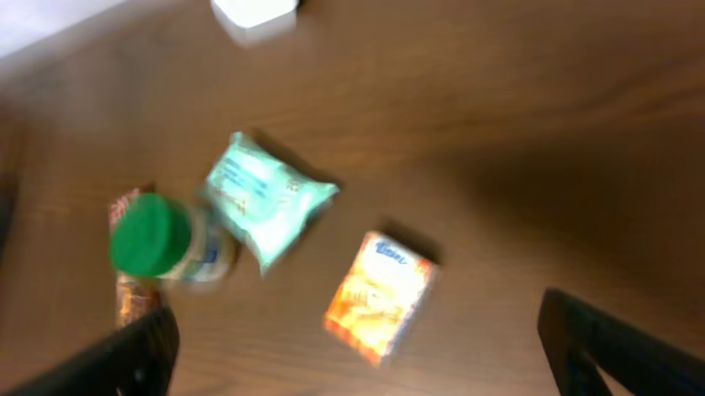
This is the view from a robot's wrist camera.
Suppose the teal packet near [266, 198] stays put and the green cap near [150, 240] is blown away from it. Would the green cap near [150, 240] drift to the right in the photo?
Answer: no
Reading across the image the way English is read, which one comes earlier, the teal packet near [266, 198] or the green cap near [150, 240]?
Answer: the green cap
